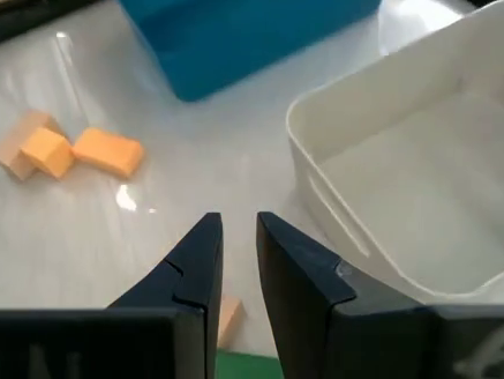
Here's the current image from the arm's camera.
Q1. Which vertical rule-of-thirds line is the orange block seen at (45, 148) farther from: right or left?
[A] right
[B] left
A1. [A]

Q2. To tow the orange block seen at (45, 148) farther from the green block seen at (234, 361), which way should the robot drag it, right or left?
[A] right
[B] left
A2. [B]

Q3. Relative to the orange block seen at (45, 148), does the green block seen at (234, 361) belong to the background or the foreground of the shot?
[A] the background
[B] the foreground
A3. [B]

